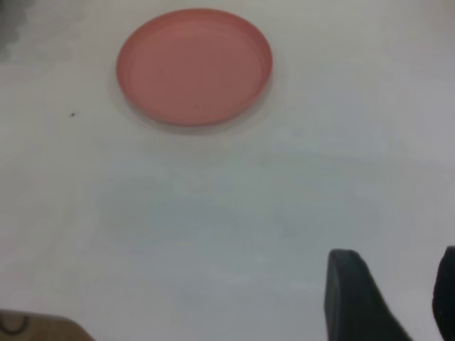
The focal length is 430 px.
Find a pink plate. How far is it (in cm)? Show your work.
Position in the image: (193, 67)
Edge pixels: (116, 67), (271, 67)
Apparent span = 271 - 116 = 155 px
Physical span ≈ 20.3 cm
Distance = focal length · physical span / apparent span = 430 · 20.3 / 155 = 56.3 cm
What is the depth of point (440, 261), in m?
0.44
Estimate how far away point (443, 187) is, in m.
0.48
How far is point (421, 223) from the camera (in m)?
0.46
